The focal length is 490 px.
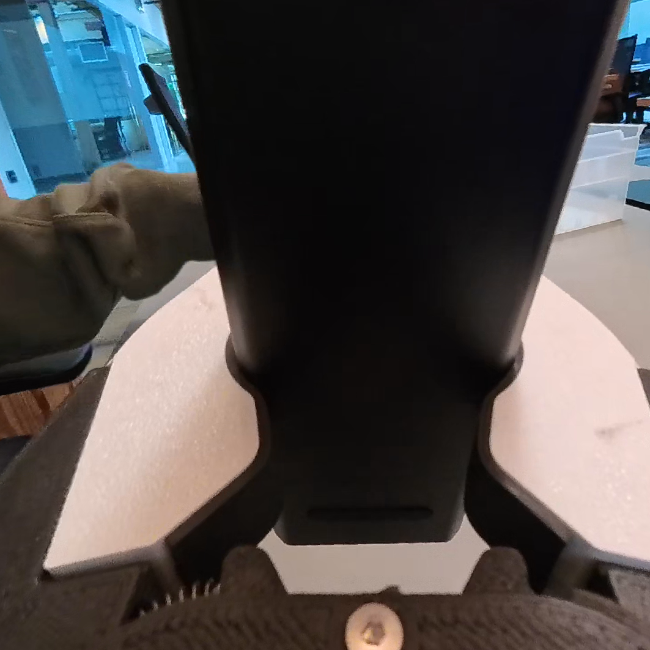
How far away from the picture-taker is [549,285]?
0.361 feet

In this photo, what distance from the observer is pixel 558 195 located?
62 millimetres

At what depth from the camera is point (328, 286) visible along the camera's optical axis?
0.239 feet

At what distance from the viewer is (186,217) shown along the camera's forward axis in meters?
0.380

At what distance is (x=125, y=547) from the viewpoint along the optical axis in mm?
67

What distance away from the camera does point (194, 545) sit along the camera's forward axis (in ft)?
0.226

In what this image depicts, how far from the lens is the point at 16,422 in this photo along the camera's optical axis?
0.936 metres

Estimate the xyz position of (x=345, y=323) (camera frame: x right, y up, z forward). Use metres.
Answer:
(0.004, 0.001, 0.078)

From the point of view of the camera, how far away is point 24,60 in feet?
16.224

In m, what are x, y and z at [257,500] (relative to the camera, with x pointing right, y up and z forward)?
(-0.009, -0.025, 0.076)

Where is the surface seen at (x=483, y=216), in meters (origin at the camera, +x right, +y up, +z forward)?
(0.022, 0.015, 0.064)

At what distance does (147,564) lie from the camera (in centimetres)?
6.5
